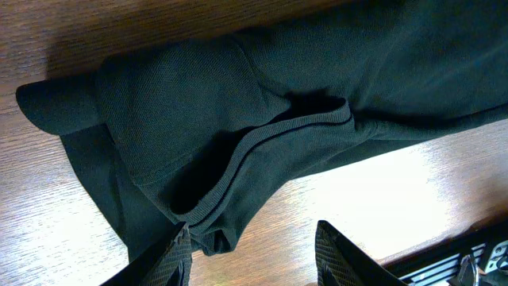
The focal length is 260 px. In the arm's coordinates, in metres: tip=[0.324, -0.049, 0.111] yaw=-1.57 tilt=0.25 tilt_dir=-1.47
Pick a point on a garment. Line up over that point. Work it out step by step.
Garment: at (202, 120)
Going straight down, the gripper lands at: (220, 139)
Gap right in the image: about -0.012 m
Gap up in the image: about 0.015 m
Image right, in the arm's axes = (cos(yaw), sin(yaw)) = (cos(-1.57), sin(-1.57)) = (0.001, -1.000)
Image up, in the arm's axes = (-sin(yaw), cos(yaw)) = (1.000, 0.001)
Move = gap right * image right + gap up * image up = -0.012 * (0.001, -1.000) + 0.015 * (1.000, 0.001) = (0.015, 0.012) m
New position = tip + move = (0.324, -0.049) + (0.015, 0.012) = (0.339, -0.037) m
Length of the move = sqrt(0.015^2 + 0.012^2) = 0.019 m
Lined up before the move (within 0.02 m)? 0.019 < 0.02, so yes
